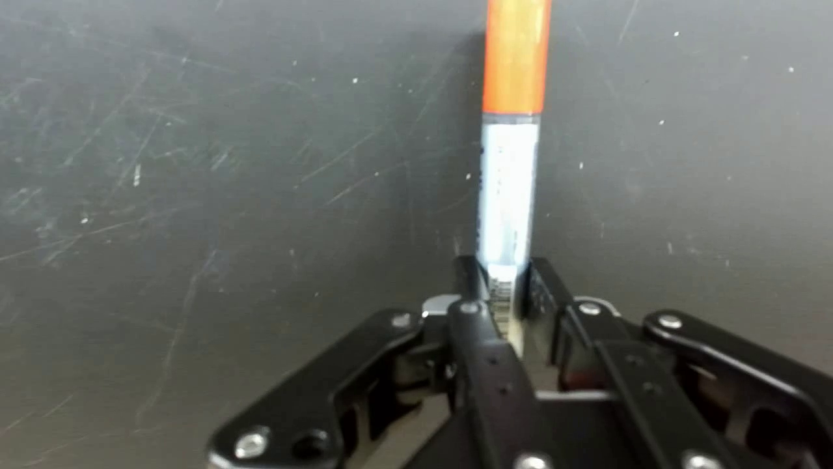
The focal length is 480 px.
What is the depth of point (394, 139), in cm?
18.3
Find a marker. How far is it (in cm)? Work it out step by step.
Position in the image: (502, 168)
Opposite edges: (481, 173), (534, 177)
Span in pixels = sqrt((534 - 481)**2 + (177 - 173)**2) = 53 px
True span ~ 1.7 cm
Distance = focal length * true span / span in pixels = 480 * 1.7 / 53 = 15.4 cm
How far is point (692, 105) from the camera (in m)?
0.185
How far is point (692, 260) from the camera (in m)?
0.211
